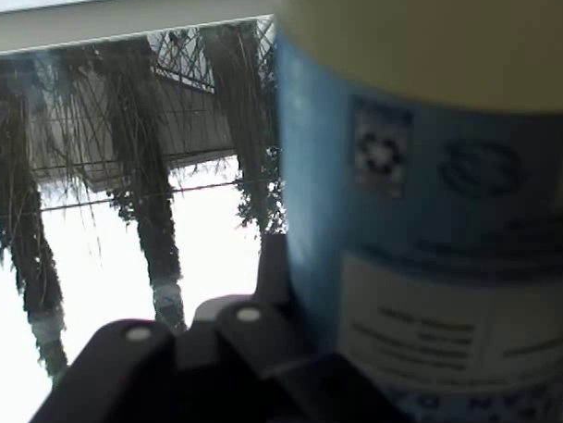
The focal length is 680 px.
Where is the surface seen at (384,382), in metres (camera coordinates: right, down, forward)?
(0.018, 0.030, 0.121)

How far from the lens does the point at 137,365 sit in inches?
4.16

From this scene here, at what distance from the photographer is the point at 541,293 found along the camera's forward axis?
0.350ft

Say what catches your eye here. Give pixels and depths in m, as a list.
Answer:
- pump bottle (487,167): 0.092 m

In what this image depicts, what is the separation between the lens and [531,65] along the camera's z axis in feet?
0.280

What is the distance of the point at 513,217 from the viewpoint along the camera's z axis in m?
0.097

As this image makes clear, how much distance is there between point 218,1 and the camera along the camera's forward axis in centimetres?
45.5

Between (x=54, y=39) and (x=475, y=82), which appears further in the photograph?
(x=54, y=39)

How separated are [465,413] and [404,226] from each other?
42mm

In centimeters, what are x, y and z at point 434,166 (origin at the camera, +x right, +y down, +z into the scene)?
(2.1, -0.6, 9.3)

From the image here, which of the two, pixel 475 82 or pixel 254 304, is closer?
pixel 475 82

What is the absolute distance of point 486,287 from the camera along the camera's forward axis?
0.104 metres

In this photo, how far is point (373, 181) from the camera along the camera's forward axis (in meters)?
0.098

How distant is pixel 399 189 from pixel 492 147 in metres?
0.014

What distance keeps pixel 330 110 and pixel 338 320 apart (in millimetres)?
41

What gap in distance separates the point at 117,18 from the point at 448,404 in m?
0.376

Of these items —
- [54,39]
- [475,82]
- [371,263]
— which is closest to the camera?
[475,82]

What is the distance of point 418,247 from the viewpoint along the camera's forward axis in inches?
4.02
